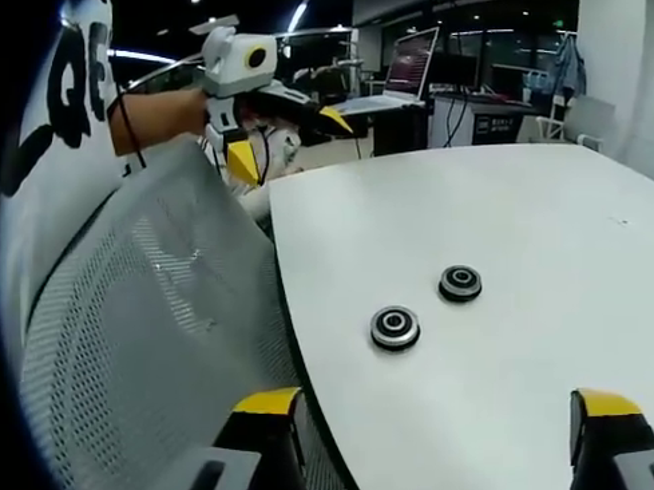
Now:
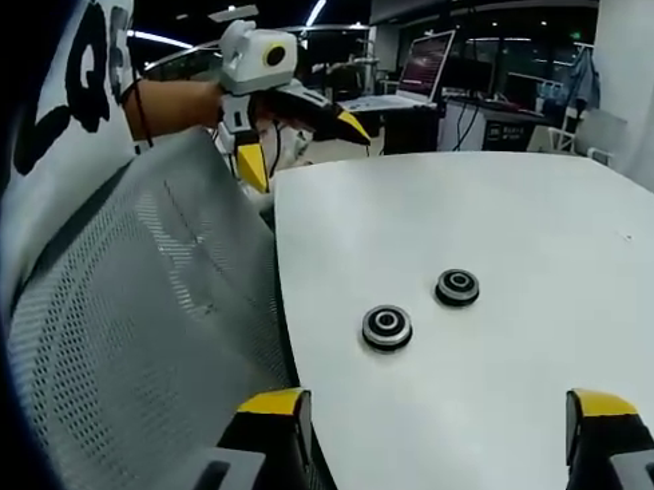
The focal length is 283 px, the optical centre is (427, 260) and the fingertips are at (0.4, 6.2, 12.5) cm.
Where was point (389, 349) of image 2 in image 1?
[397, 349]
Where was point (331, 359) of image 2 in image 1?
[341, 363]
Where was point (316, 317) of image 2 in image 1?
[323, 323]
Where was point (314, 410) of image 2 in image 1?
[329, 415]
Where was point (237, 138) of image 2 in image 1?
[225, 137]
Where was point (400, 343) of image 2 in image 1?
[408, 343]
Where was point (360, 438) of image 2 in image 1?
[377, 439]
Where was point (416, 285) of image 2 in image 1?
[420, 284]
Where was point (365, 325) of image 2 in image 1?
[373, 327]
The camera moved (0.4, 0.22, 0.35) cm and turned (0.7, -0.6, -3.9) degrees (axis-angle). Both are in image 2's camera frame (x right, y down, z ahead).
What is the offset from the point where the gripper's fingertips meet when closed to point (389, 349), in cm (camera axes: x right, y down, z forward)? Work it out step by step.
Match in image 1: (397, 349)
Lens distortion: small
Without the rotation = (397, 349) rotated by (-0.7, 0.6, 3.9) degrees = (394, 351)
Disparity in x = 394 - 389 = 5 px, too small to triangulate
Estimated depth ≈ 22.7 cm
Right of the camera ≈ -3.2 cm
Down from the camera ≈ 7.5 cm
Offset = (right, down, depth) - fingertips = (-3.2, 7.5, 22.7) - (0.4, 6.2, 12.5) = (-3.6, 1.3, 10.2) cm
Between the fingers? no
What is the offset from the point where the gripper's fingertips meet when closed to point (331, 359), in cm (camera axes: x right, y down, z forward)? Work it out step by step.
Match in image 1: (341, 363)
Lens distortion: small
Without the rotation = (341, 363) rotated by (-0.7, 0.6, 3.9) degrees = (337, 361)
Disparity in x = 337 - 331 = 6 px, too small to triangulate
Estimated depth ≈ 21.8 cm
Right of the camera ≈ -8.1 cm
Down from the camera ≈ 8.4 cm
Offset = (right, down, depth) - fingertips = (-8.1, 8.4, 21.8) - (0.4, 6.2, 12.5) = (-8.5, 2.2, 9.3) cm
Between the fingers? no
